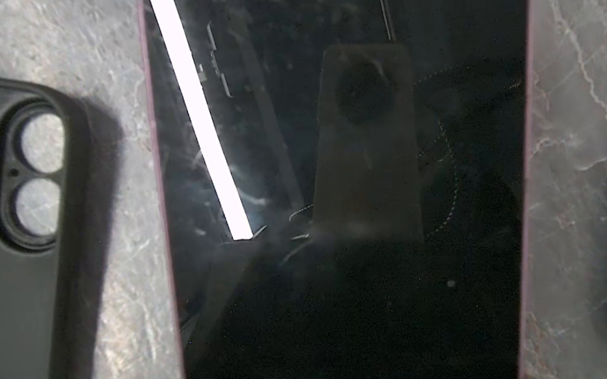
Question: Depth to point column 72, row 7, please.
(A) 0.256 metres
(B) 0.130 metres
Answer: B

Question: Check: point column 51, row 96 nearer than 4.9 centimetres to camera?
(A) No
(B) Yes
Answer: A

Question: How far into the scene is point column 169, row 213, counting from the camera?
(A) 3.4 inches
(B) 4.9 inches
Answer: A

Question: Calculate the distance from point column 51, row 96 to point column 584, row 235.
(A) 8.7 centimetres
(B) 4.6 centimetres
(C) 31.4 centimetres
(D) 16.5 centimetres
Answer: D

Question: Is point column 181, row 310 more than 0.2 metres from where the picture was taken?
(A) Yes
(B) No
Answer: B

